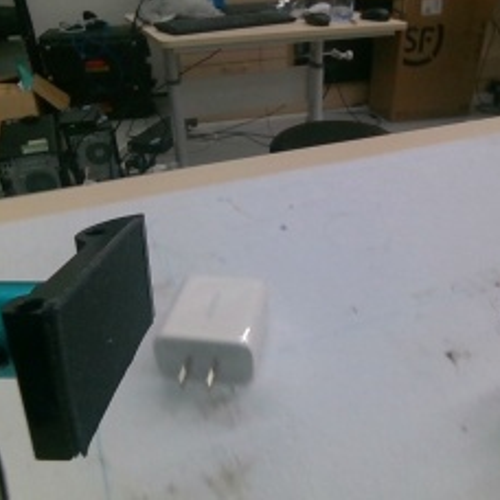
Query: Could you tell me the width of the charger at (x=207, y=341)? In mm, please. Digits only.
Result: 46
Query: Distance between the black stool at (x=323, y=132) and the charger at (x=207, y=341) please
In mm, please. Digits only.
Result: 1049
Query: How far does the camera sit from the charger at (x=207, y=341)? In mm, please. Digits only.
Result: 213
